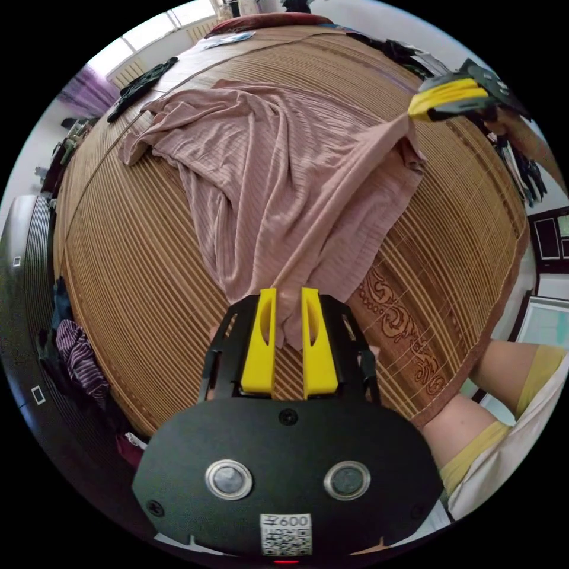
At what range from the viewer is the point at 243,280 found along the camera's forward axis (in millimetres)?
250

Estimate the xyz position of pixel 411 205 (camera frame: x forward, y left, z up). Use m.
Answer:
(0.230, -0.226, 0.153)

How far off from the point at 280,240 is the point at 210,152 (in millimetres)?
233

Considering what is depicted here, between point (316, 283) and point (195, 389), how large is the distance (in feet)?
1.02

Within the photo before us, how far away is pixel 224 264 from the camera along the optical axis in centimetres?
24.9

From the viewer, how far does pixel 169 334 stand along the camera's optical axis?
265mm

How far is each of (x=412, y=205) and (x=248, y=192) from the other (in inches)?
11.50

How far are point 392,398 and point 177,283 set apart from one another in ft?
1.49

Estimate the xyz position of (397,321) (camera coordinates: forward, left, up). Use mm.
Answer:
(238, -182, -52)

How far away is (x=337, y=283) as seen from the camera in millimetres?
242

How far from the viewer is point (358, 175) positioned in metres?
0.22

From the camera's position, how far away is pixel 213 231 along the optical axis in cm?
24.6

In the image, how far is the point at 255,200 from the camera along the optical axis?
0.781 feet

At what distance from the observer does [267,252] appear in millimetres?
234

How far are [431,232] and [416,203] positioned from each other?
60mm

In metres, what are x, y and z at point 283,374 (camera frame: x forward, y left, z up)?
(0.254, 0.008, -0.138)

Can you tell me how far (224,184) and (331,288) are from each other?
0.792ft

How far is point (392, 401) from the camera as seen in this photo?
0.24 meters
